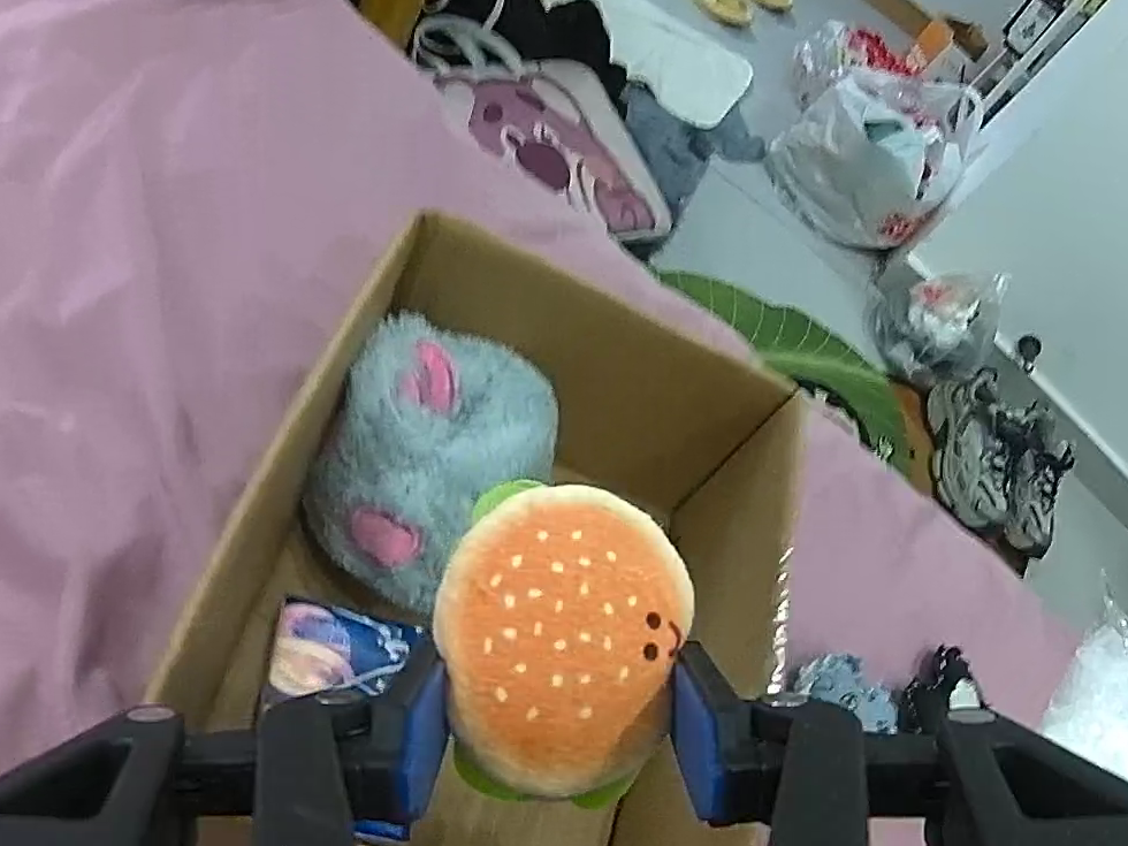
[request] In standard image coordinates, where y grows downward, which of the grey plush @ (414, 444) or the burger plush @ (562, 616) has the larger y value?
[reply] The burger plush.
[request] Which of the grey plush @ (414, 444) or the burger plush @ (562, 616) could a straight wire from the camera reach only using the longer length?
[reply] The grey plush.
